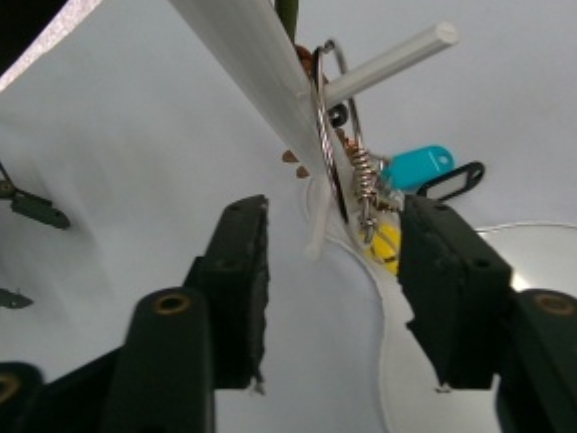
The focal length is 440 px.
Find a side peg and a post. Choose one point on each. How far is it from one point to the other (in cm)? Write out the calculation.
Side peg: pixel (389, 61), depth ≈ 12.5 cm
Post: pixel (245, 57), depth ≈ 11.3 cm
Gap in the image plane ≈ 4.0 cm
Depth gap = 12.5 − 11.3 = 1.2 cm
Straight-line distance = √(gap in the image plane² + depth gap²) = √(4.0² + 1.2²) = 4.2 cm
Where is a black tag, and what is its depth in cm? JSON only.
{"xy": [455, 179], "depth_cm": 26.4}
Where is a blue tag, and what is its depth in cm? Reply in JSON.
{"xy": [417, 165], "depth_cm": 26.0}
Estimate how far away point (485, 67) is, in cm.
27.6
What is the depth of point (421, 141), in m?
0.277
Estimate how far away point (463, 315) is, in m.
0.074
